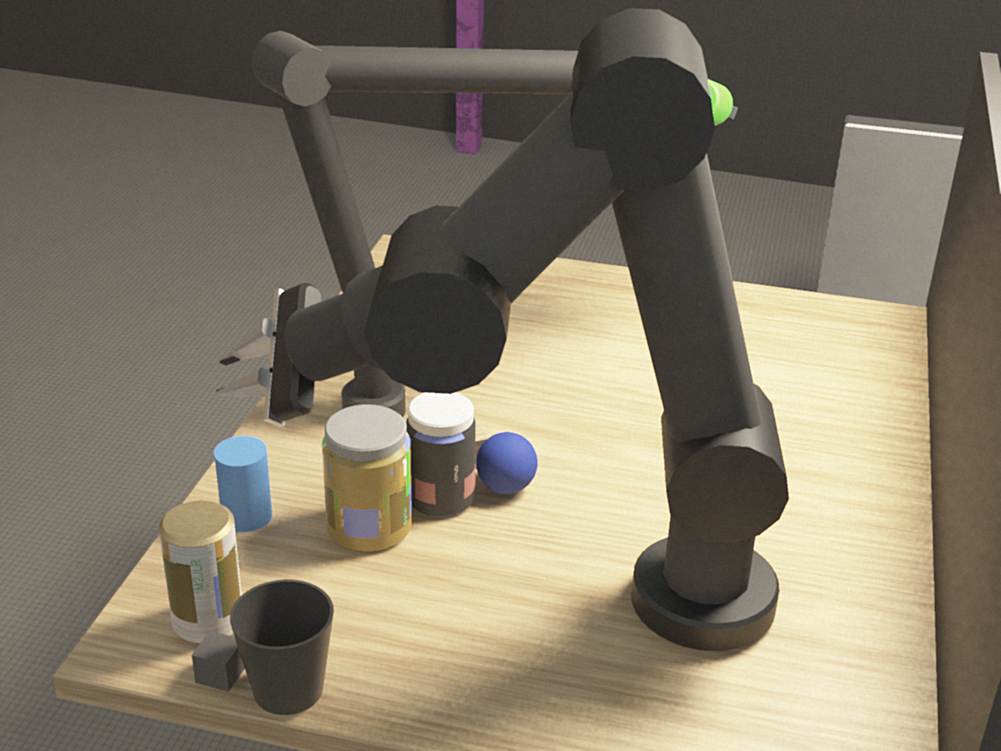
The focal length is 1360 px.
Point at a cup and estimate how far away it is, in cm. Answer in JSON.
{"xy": [283, 625], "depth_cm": 121.1}
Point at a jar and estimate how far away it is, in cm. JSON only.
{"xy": [441, 453], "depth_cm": 137.0}
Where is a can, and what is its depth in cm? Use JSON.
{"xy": [200, 568], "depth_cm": 120.1}
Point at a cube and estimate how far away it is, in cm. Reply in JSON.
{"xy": [217, 662], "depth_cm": 118.6}
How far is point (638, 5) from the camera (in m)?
4.006
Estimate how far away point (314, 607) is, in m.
1.195
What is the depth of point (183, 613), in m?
1.232
